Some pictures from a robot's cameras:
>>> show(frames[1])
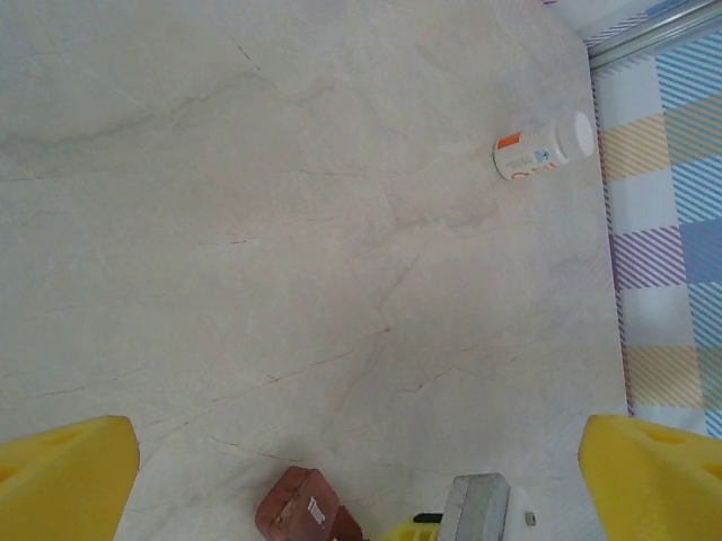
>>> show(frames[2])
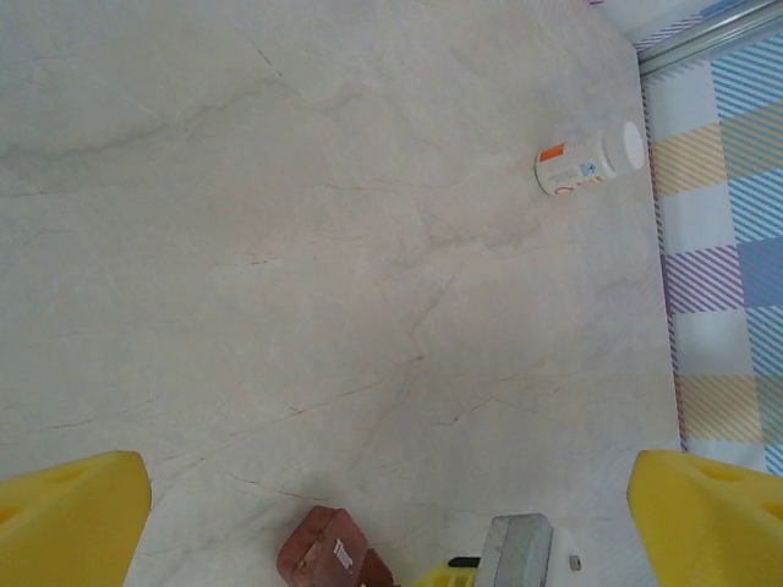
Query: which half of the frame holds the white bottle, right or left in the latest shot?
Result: right
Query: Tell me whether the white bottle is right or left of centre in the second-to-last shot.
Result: right
